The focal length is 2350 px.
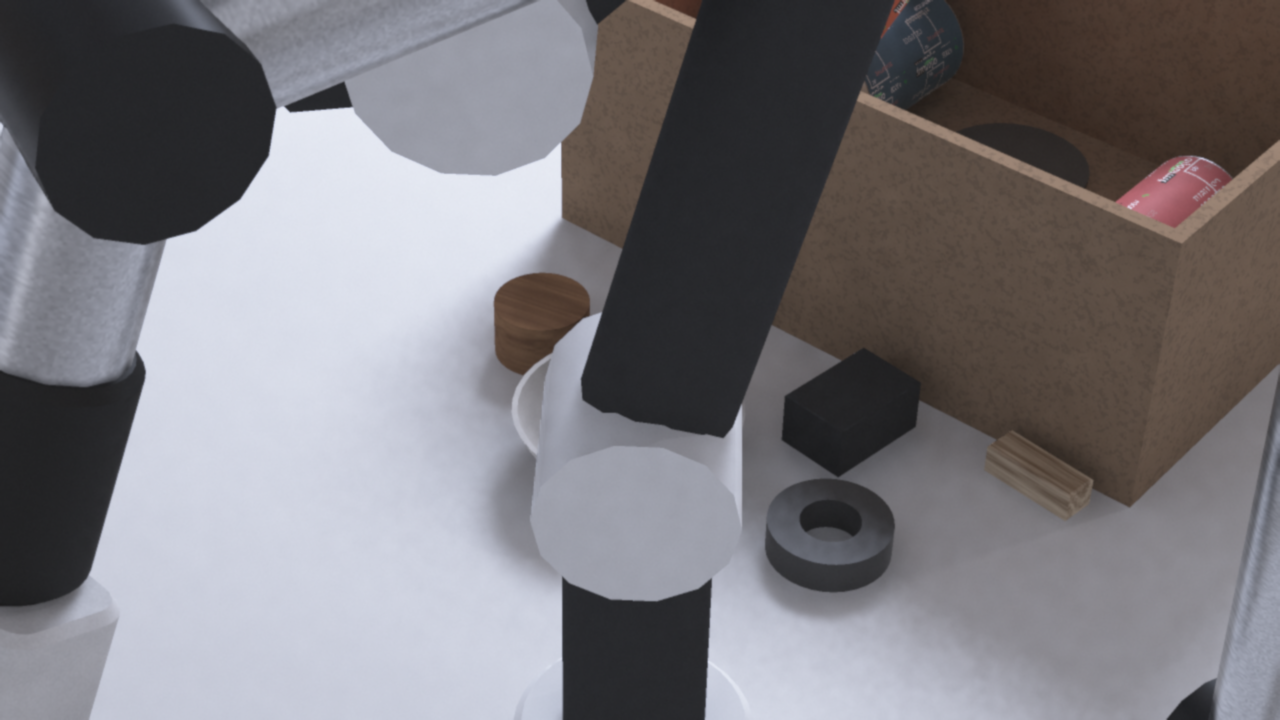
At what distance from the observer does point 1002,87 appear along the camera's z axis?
1539mm

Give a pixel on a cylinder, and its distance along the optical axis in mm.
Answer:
[535, 317], 1298 mm

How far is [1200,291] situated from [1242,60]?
283mm

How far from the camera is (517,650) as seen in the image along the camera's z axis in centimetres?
114.3

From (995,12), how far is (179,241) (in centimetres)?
53.8

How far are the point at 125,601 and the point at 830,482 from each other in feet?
1.19

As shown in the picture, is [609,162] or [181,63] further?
[609,162]

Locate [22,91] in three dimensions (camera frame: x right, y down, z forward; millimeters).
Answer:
(-131, -57, 500)

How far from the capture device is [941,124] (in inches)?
59.76

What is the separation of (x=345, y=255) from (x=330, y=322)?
0.07m

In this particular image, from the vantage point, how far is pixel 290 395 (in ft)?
4.25

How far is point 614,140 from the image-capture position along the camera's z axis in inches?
53.79

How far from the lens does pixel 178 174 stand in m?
0.52

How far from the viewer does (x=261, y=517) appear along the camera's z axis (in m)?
1.22

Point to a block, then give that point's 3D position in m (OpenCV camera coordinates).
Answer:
(1038, 475), at (0.208, 0.060, 1.224)

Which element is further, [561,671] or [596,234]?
[596,234]

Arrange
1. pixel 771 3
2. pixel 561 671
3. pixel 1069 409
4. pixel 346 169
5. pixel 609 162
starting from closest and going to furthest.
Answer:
pixel 771 3 < pixel 561 671 < pixel 1069 409 < pixel 609 162 < pixel 346 169

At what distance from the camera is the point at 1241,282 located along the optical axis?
122.1 centimetres

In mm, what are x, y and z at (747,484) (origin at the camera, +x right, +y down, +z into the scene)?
(57, 66, 1242)
